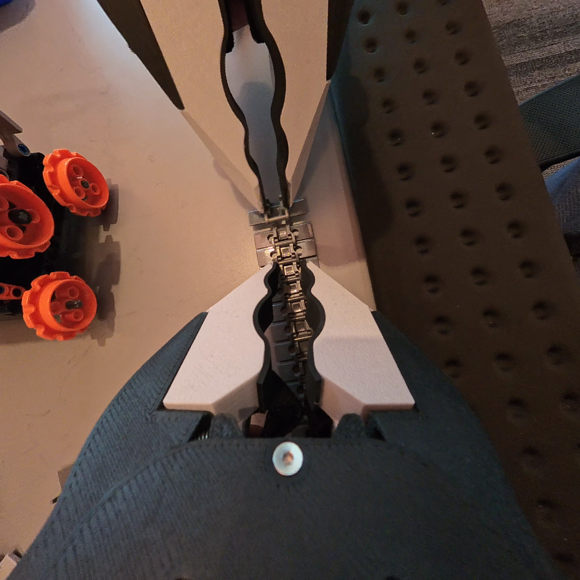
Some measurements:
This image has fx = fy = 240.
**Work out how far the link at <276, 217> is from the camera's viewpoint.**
Approximately 15.8 cm

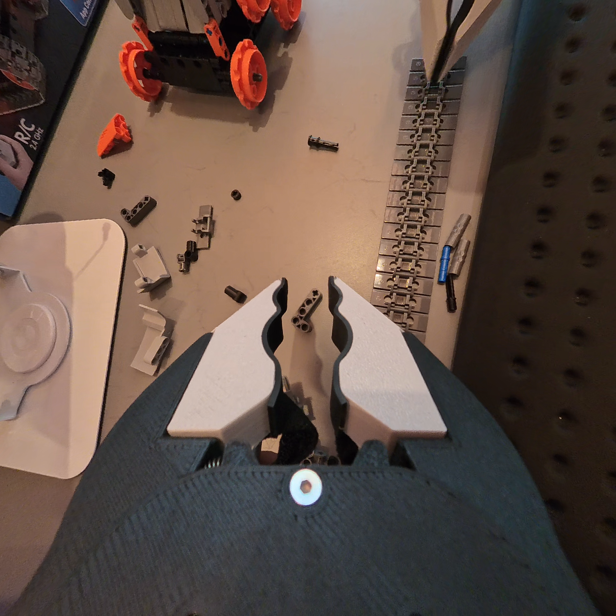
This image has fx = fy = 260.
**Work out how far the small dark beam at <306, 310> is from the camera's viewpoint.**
Approximately 18.5 cm

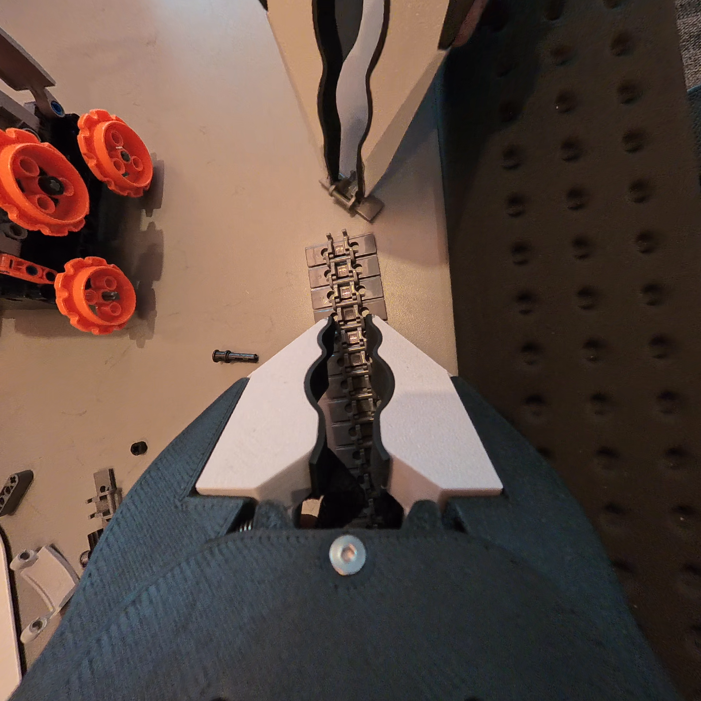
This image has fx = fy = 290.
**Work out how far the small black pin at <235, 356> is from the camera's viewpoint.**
Approximately 16.2 cm

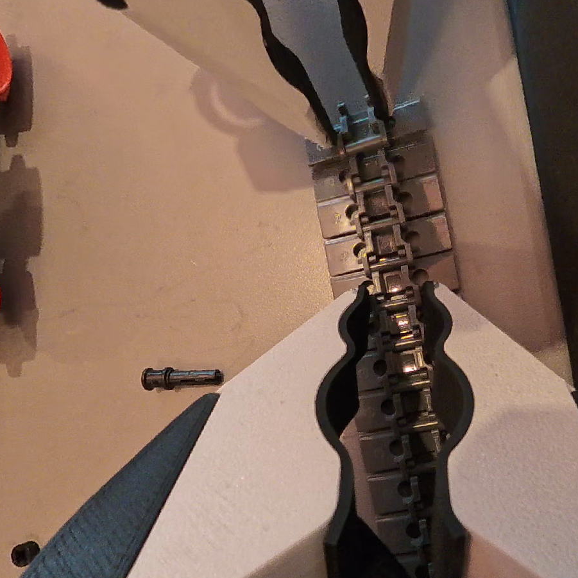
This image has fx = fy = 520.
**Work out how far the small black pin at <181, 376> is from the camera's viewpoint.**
Approximately 17.1 cm

